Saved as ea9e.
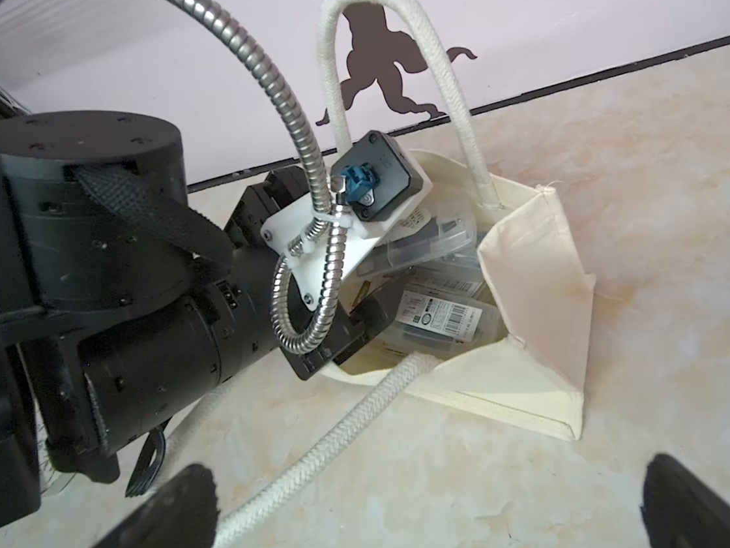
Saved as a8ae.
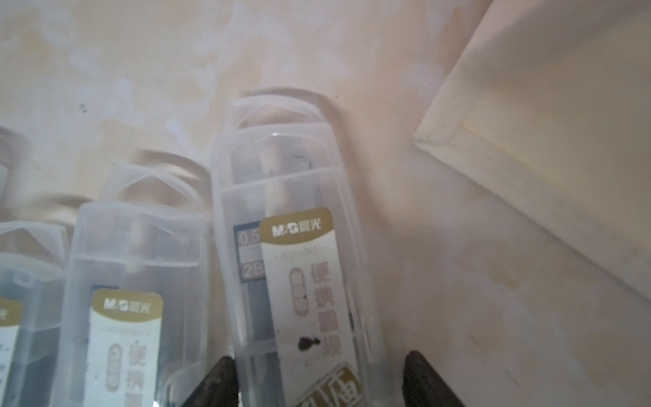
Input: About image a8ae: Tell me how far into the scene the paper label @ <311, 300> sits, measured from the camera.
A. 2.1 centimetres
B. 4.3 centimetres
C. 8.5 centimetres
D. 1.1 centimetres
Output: C.
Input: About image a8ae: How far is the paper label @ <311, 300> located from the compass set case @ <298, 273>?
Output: 0.8 centimetres
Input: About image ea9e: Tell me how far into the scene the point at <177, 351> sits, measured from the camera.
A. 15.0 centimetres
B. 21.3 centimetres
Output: B.
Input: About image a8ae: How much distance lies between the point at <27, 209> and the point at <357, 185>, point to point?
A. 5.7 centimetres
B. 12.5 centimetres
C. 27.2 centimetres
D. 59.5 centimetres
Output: B.
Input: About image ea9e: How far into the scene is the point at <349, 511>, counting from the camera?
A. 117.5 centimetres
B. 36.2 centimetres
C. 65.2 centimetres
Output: B.
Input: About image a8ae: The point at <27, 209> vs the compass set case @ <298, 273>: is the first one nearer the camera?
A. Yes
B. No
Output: B.
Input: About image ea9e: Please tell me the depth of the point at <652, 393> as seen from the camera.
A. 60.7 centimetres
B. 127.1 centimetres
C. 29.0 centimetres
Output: C.
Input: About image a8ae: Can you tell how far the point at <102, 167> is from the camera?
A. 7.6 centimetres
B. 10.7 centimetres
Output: B.
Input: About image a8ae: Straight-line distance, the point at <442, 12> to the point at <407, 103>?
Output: 3.3 centimetres
